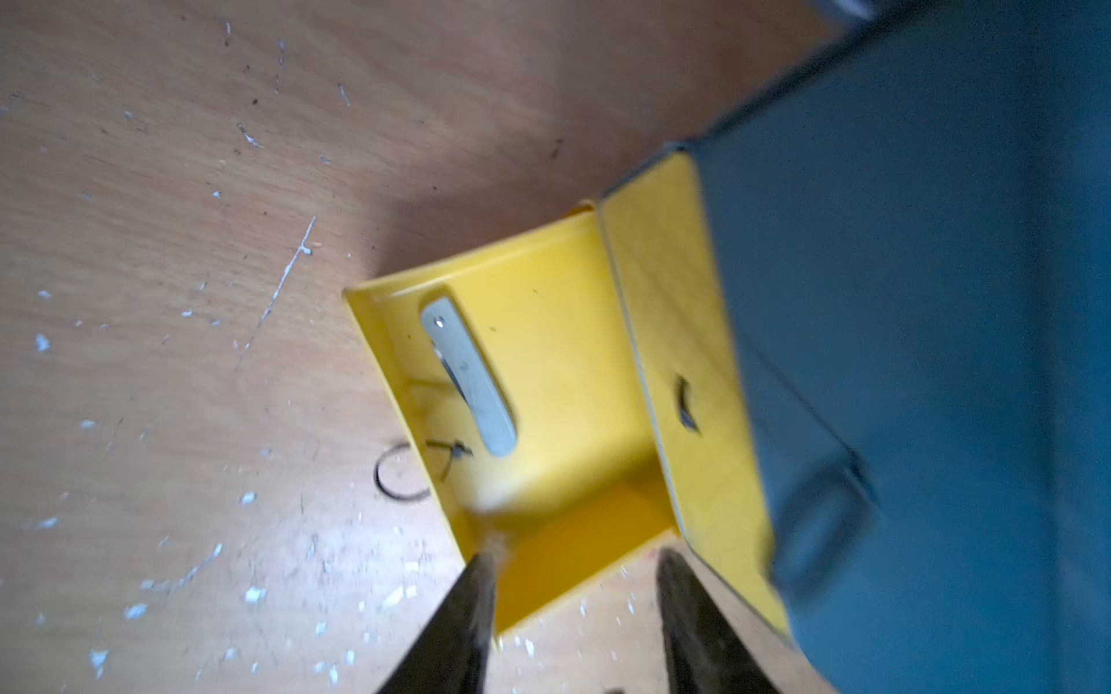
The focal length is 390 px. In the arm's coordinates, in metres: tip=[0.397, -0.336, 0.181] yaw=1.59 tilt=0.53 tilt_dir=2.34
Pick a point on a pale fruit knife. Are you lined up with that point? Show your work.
Pale fruit knife: at (469, 376)
Where the gripper would land: (461, 404)
Gap right in the picture ≈ 0.005 m
Gap up in the picture ≈ 0.017 m
Picture right, in the arm's axes = (cos(yaw), sin(yaw)) = (cos(1.59), sin(1.59)) = (-0.019, 1.000)
Picture up, in the arm's axes = (-sin(yaw), cos(yaw)) = (-1.000, -0.019)
Move = gap right * picture right + gap up * picture up = 0.005 * (-0.019, 1.000) + 0.017 * (-1.000, -0.019) = (-0.017, 0.005) m
Goal = tip + move = (0.397, -0.336) + (-0.017, 0.005) = (0.380, -0.331) m
Length of the move = sqrt((-0.017)^2 + 0.005^2) = 0.018 m
Lined up (within 0.02 m)? 0.018 < 0.02, so yes
